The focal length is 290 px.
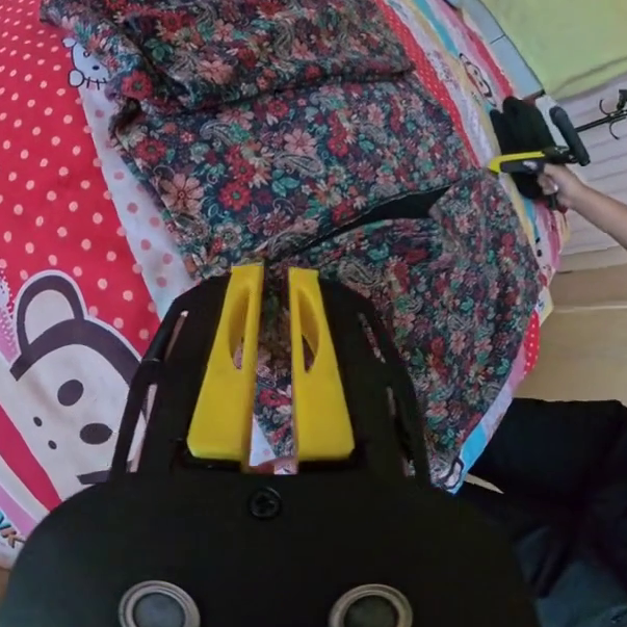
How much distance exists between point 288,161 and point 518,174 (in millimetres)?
710

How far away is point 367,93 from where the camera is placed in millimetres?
318

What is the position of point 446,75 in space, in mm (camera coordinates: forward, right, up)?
(494, 326, 524)

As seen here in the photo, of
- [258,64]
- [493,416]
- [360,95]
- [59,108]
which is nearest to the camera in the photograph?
[59,108]

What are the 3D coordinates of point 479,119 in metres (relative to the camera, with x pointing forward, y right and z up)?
(0.560, 0.428, 0.456)

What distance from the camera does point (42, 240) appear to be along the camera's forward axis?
0.475 feet

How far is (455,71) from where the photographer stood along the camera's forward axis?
1.738ft

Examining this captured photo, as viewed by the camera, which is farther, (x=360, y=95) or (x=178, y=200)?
(x=360, y=95)

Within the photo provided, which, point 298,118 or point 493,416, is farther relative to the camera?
point 493,416

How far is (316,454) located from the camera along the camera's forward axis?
67mm

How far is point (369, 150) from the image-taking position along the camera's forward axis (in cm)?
31.6

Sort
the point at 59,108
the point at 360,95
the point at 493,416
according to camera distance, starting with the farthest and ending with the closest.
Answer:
1. the point at 493,416
2. the point at 360,95
3. the point at 59,108

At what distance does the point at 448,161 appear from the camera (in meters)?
0.42

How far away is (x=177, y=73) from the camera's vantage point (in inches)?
6.58

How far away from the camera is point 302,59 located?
9.53 inches

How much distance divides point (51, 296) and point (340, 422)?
210 mm

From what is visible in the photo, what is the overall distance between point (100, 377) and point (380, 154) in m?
0.38

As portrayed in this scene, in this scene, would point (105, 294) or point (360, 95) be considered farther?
point (360, 95)

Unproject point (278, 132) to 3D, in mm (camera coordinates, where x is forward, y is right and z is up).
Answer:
(252, -32, 177)

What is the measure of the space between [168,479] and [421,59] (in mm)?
722

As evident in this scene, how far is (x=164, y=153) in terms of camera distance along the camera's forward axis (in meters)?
0.19

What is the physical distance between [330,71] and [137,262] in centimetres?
28.6

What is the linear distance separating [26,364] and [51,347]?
0.086 feet
